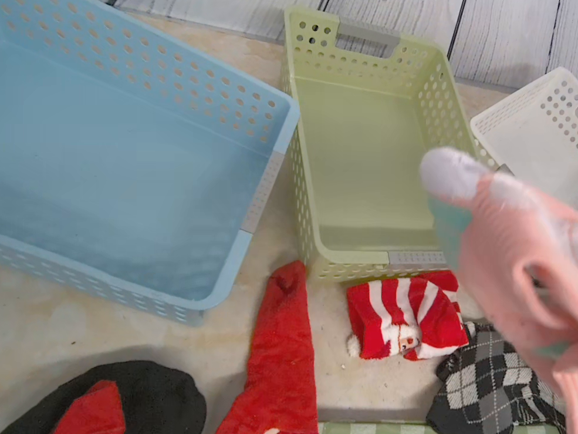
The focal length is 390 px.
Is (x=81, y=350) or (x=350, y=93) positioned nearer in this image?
(x=81, y=350)

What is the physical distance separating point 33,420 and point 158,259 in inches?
5.25

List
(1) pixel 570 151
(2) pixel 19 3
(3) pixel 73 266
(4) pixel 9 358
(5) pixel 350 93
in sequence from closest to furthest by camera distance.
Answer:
(3) pixel 73 266 → (4) pixel 9 358 → (2) pixel 19 3 → (5) pixel 350 93 → (1) pixel 570 151

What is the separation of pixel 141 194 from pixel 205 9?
25.7 centimetres

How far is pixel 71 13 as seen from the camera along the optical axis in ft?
1.320

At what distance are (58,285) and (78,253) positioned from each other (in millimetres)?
26

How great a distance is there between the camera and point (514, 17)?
0.557 meters

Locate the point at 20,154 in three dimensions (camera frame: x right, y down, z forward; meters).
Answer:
(-0.218, -0.048, 0.397)

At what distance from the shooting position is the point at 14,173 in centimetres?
38.8

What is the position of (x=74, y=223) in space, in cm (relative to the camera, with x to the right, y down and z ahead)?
(-17.1, 0.6, 37.7)

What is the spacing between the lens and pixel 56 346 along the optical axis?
334mm

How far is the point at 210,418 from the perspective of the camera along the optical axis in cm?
32.7

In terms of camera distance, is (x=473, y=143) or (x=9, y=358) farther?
(x=473, y=143)

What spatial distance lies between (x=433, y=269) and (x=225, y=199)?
0.736ft

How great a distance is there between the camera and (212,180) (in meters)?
0.423

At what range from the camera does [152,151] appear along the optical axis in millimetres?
425

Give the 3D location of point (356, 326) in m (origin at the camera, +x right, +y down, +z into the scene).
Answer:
(0.069, 0.101, 0.376)

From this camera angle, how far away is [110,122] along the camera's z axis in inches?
16.95

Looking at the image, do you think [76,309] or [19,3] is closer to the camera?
[76,309]

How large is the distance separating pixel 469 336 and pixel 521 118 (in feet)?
1.313

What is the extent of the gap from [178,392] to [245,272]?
11.6cm

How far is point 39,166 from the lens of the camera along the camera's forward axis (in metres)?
0.395

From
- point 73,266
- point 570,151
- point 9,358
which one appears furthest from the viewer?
point 570,151
